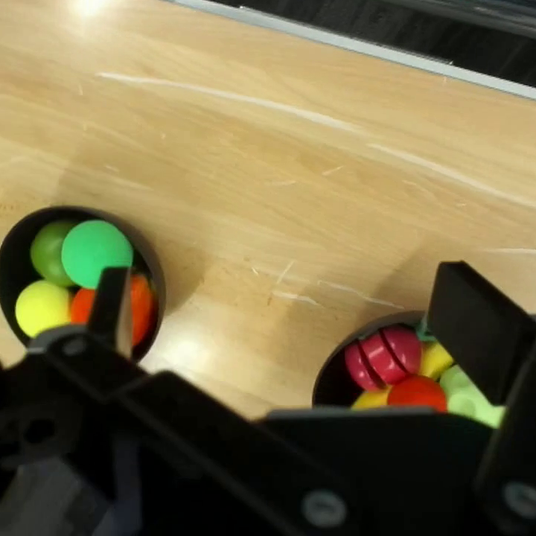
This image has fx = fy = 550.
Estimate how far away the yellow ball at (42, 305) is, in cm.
55.0
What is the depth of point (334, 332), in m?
0.511
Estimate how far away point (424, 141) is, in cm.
43.5
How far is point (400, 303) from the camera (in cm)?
48.3
